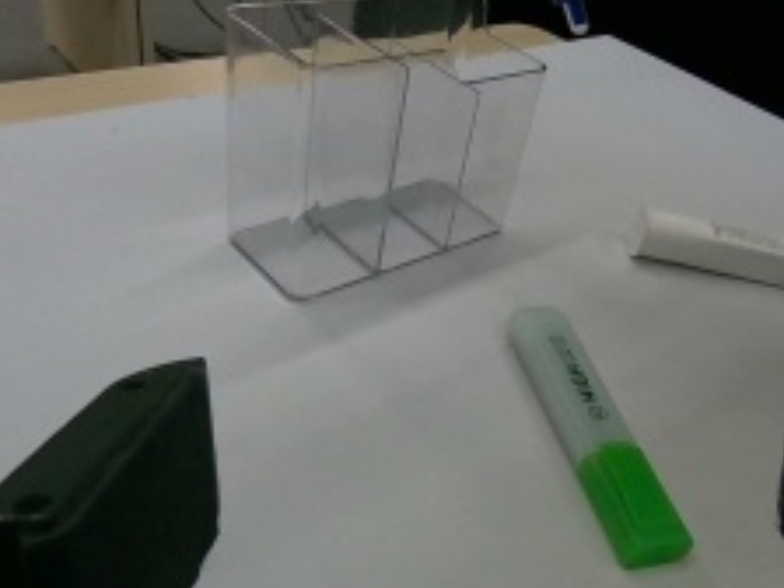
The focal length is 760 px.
Which way should the gripper drift, left or right, to steer clear of the white eraser?
=> Left.
If the robot shifts sideways to the camera's left, does it go toward or away from the white eraser?
=> Away from.
